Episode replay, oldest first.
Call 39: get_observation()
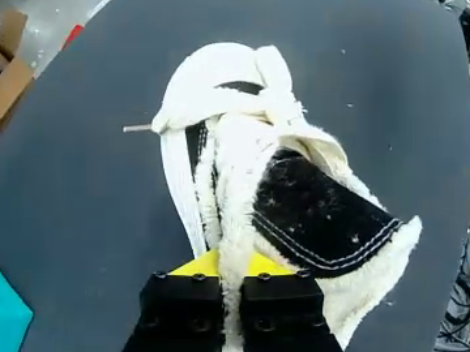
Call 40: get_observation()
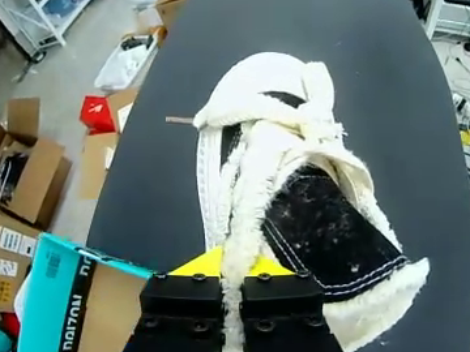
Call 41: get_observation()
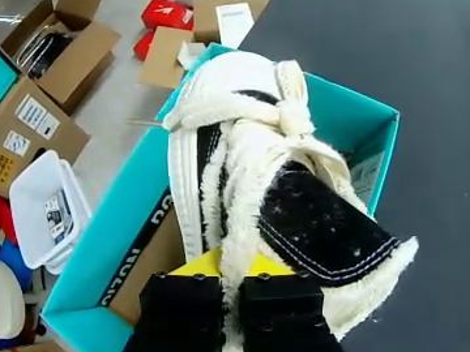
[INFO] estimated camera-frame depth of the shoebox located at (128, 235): 29cm
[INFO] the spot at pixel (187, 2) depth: 128cm
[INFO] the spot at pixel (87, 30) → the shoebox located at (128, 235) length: 132cm
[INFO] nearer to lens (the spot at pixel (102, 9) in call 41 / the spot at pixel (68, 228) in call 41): the spot at pixel (68, 228) in call 41
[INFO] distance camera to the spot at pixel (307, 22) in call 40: 58cm
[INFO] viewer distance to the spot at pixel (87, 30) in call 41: 112cm
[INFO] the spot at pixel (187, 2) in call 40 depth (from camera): 73cm
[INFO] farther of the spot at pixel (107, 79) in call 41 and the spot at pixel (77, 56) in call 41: the spot at pixel (107, 79) in call 41
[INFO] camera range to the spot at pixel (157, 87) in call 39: 34cm
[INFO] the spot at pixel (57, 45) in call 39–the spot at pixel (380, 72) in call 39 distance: 198cm
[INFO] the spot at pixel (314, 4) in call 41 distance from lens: 49cm
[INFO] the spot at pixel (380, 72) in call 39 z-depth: 33cm
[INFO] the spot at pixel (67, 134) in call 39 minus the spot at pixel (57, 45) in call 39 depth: -114cm
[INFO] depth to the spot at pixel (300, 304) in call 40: 8cm
